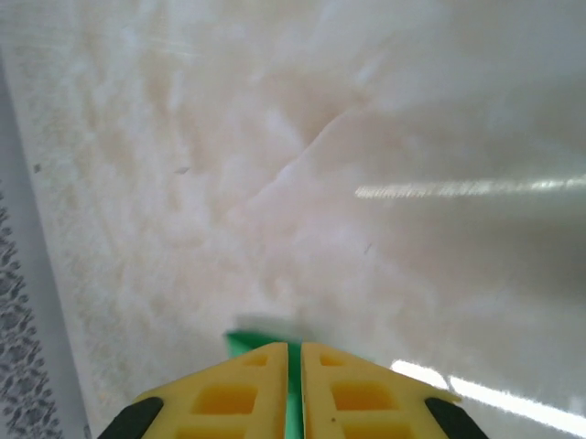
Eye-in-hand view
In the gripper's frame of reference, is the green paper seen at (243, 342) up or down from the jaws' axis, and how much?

7.2 cm down

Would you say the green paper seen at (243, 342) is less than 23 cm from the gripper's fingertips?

yes

